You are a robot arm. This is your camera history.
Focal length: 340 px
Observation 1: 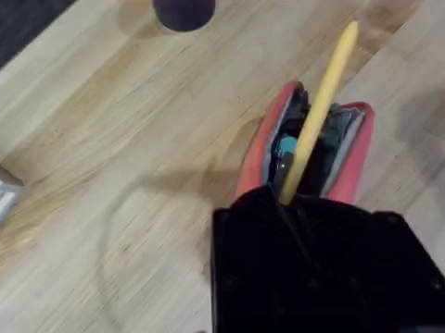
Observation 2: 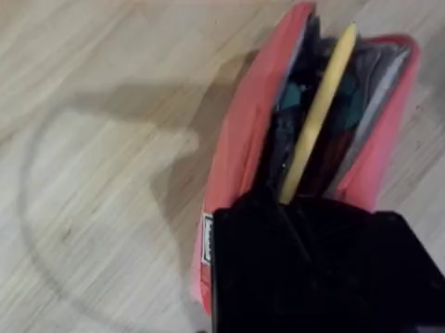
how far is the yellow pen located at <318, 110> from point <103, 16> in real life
18.3cm.

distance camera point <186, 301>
27.2cm.

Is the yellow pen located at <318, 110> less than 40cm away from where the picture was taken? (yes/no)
Yes.

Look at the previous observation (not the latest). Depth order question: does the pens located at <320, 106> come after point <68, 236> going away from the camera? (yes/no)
No.

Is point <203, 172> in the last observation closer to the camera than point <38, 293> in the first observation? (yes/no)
Yes.

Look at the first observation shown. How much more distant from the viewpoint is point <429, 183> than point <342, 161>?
8.4cm.

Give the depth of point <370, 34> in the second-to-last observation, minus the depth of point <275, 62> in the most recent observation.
21.5cm.

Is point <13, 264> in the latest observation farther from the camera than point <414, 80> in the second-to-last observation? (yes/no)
No.

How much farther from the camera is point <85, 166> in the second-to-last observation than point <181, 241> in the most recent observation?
9.9cm.

